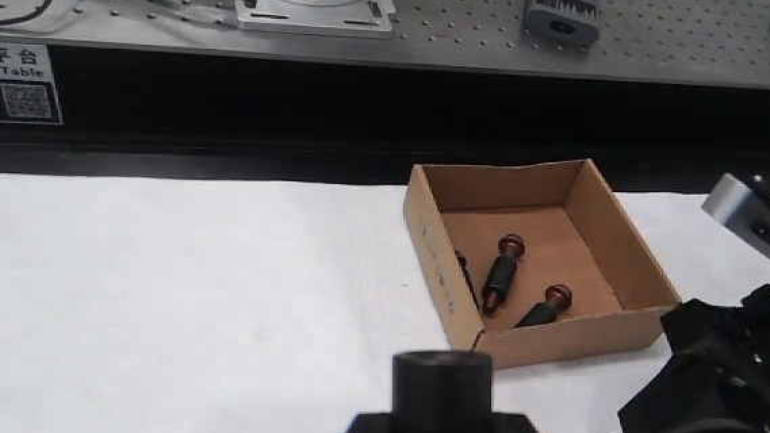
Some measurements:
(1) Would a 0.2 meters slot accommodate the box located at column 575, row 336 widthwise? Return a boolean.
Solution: true
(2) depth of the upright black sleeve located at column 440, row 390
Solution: 0.107 meters from the camera.
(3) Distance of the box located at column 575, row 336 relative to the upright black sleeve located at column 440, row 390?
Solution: Just about 0.333 meters.
